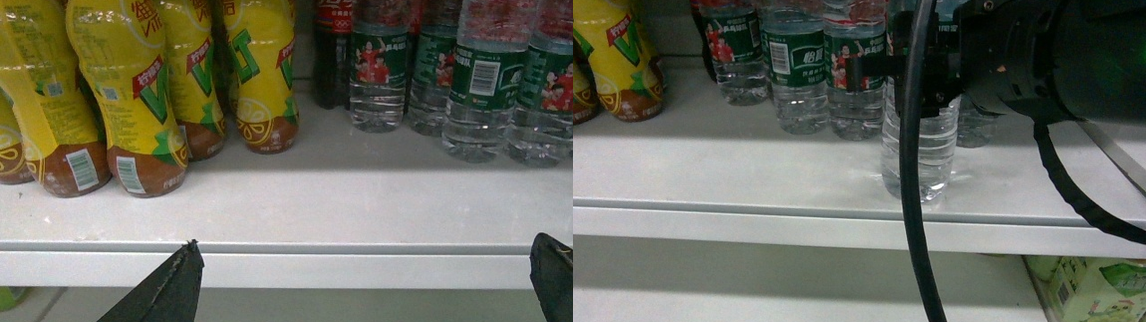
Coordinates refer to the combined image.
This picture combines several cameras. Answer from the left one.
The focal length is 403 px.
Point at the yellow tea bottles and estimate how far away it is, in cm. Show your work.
Position in the image: (131, 82)
Endpoints: (84, 77), (166, 51)
Apparent size = sqrt((166 - 84)^2 + (77 - 51)^2) = 86 px
Physical size: about 6.4 cm
Distance = focal length * physical size / apparent size = 403 * 6.4 / 86 = 30.0 cm
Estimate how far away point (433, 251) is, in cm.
31.7
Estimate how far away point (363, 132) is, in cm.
48.3
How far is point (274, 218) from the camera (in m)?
0.342
